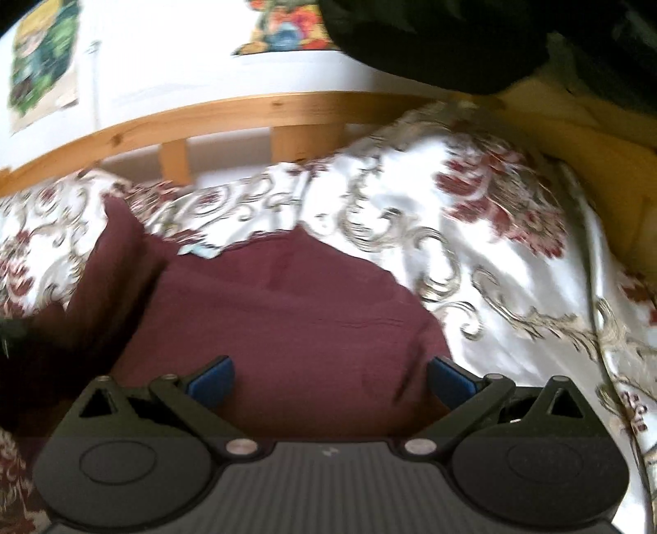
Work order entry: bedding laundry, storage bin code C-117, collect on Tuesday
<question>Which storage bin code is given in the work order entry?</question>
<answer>The storage bin code is C-117.</answer>
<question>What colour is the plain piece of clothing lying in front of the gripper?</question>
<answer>It is dark maroon.</answer>
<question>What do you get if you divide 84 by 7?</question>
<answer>Dividing 84 by 7 gives 12.</answer>
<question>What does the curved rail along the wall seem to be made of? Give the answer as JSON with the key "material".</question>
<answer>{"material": "wood"}</answer>
<question>Next, the distance between the white wall seen at 173,62 and the slatted wooden headboard seen at 255,111.</question>
<answer>22.4 cm.</answer>
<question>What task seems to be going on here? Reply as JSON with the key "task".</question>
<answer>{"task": "handling a piece of clothing on a bed"}</answer>
